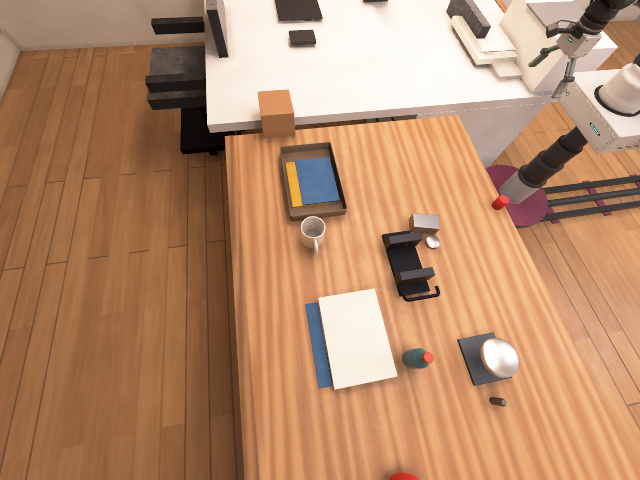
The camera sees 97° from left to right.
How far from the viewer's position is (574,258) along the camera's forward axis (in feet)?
6.45

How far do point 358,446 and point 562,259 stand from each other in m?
2.00

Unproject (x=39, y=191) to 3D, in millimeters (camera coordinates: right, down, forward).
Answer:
(-1933, -334, 1946)

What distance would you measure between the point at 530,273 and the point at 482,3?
1892 mm

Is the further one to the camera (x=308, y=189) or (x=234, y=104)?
(x=234, y=104)

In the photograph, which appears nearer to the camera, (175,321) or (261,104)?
(261,104)

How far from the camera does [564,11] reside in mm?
1435

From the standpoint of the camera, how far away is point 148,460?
4.510 feet

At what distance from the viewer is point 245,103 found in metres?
1.37

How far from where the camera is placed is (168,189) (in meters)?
2.01

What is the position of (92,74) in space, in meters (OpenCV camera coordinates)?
(-1.968, -1.432, 2.443)

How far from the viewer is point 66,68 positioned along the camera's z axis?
2455 millimetres

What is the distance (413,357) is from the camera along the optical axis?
0.82 meters

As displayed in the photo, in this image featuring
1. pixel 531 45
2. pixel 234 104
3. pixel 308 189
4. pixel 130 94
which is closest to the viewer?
pixel 308 189

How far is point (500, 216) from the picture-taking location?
1.16m

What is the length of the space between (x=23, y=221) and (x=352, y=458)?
7.892 ft

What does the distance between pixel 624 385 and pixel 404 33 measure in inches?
95.61

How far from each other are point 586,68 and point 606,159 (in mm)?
1436

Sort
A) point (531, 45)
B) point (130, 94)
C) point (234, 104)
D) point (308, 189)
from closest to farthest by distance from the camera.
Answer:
point (308, 189)
point (234, 104)
point (531, 45)
point (130, 94)

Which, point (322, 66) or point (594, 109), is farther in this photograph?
point (322, 66)

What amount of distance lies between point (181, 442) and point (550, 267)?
8.086 feet

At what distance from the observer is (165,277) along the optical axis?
5.739 feet

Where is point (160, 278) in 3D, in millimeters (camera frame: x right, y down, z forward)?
(-986, 238, 1745)
